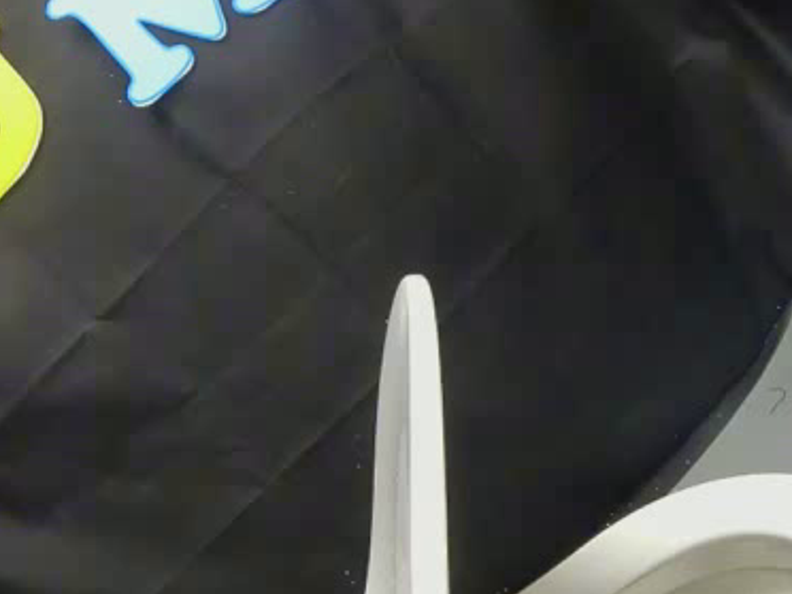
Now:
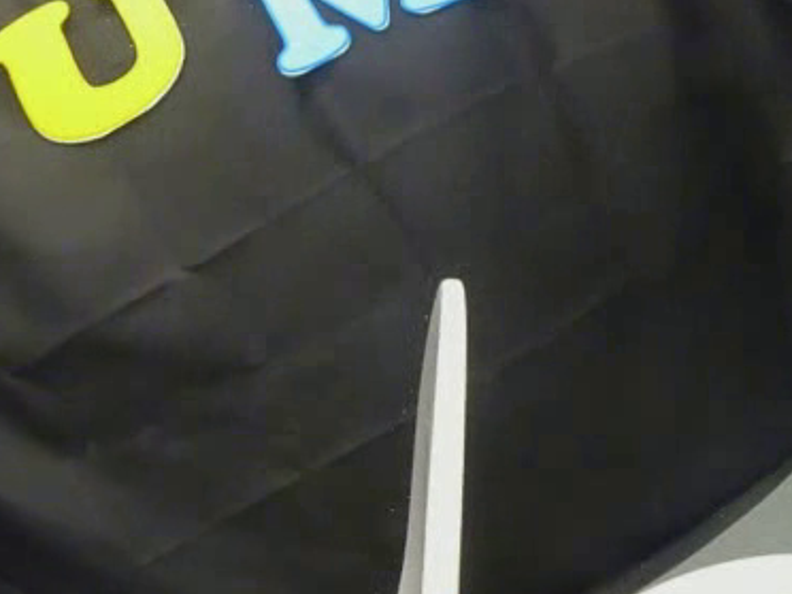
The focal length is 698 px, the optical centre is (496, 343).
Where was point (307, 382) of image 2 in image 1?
[244, 396]
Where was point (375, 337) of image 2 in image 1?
[294, 339]
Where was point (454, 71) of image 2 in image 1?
[303, 60]
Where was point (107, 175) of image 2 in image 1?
[0, 247]
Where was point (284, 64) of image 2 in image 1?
[135, 97]
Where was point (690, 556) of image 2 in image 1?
[677, 482]
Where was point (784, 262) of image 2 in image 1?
[694, 174]
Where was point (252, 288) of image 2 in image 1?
[164, 318]
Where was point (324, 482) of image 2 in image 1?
[291, 490]
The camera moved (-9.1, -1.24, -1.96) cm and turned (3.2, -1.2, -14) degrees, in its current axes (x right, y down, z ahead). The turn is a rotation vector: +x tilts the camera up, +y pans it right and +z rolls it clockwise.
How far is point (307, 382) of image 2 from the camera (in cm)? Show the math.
Same point in image 1: (244, 396)
Lens distortion: too large to triangulate
Depth by eye ≈ 101.7 cm
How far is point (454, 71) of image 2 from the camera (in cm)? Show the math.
Same point in image 1: (303, 60)
Lens distortion: too large to triangulate
Depth by eye ≈ 100.3 cm
